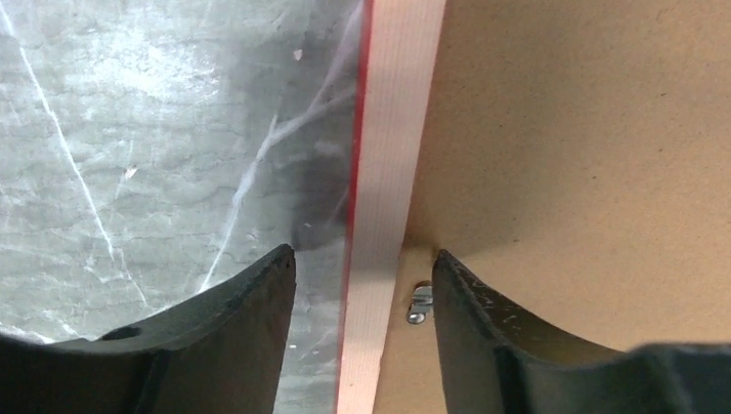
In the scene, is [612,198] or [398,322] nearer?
[612,198]

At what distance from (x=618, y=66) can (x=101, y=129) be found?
0.466 ft

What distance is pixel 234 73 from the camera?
117mm

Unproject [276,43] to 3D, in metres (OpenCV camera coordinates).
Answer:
(-0.023, -0.042, 0.113)

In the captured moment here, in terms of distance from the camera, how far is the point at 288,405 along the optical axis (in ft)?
0.72

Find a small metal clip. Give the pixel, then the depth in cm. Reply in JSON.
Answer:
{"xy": [419, 303], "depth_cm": 16.8}

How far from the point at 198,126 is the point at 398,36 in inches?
2.40

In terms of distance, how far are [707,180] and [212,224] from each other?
0.539 feet

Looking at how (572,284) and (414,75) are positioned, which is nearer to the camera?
(414,75)

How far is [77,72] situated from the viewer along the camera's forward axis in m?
0.11

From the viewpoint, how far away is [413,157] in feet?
0.41

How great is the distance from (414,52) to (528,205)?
2.54 inches

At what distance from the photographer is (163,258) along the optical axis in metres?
0.15

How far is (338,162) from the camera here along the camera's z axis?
0.14m

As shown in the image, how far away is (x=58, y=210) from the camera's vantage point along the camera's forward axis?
0.456 feet

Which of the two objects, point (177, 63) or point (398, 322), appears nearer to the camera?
point (177, 63)

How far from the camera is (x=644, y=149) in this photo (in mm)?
131

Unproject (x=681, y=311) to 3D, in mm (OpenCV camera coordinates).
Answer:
(136, 45, 184)
